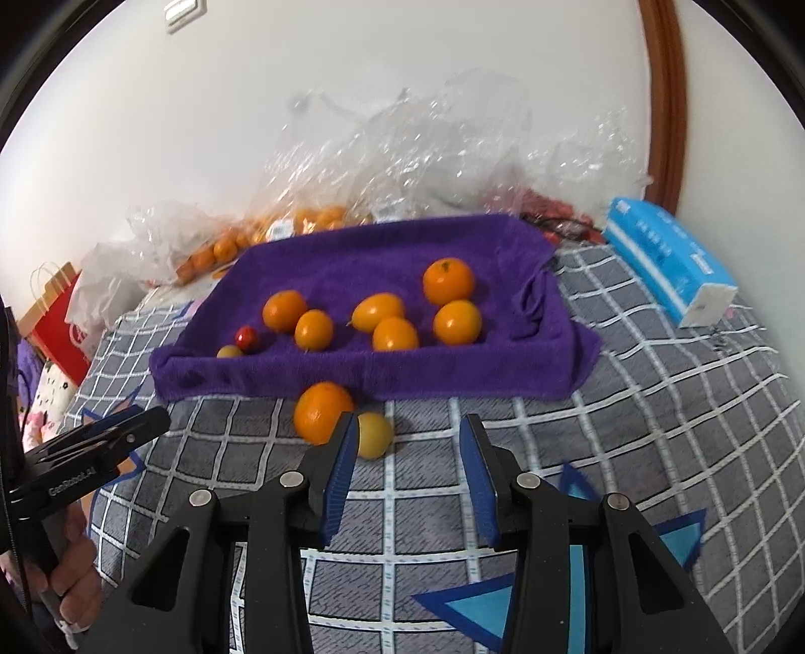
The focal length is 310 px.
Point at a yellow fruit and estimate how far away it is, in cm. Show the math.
Position in the image: (376, 435)
Edges: (375, 411), (376, 459)
Size in pixels = sqrt((376 - 375)^2 + (459 - 411)^2) = 48 px
Real size: about 2.8 cm
Distance from the camera = focal length * real size / size in pixels = 310 * 2.8 / 48 = 18.1 cm
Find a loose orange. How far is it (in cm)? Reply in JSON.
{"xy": [321, 412], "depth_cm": 17.0}
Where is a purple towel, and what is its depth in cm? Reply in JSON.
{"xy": [383, 250], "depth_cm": 34.3}
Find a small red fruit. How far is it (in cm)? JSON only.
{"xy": [248, 337], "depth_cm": 24.1}
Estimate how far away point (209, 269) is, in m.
0.41
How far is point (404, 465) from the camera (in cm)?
17.0
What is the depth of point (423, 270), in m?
0.31
